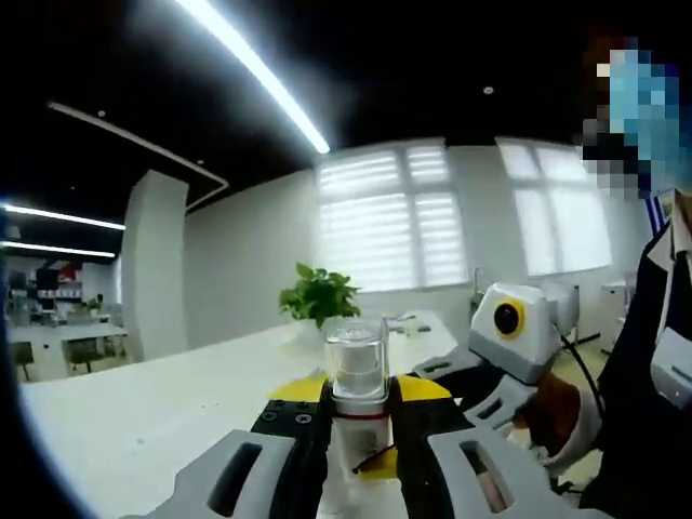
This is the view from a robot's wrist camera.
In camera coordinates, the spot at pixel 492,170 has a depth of 2.18 m.
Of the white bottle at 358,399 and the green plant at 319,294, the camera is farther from the green plant.
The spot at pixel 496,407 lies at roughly 0.11 m from the camera.
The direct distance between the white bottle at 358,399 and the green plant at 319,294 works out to 0.87 m.
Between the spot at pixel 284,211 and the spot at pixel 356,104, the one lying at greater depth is the spot at pixel 284,211.
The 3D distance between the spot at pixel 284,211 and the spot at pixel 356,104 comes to 1.55 m.
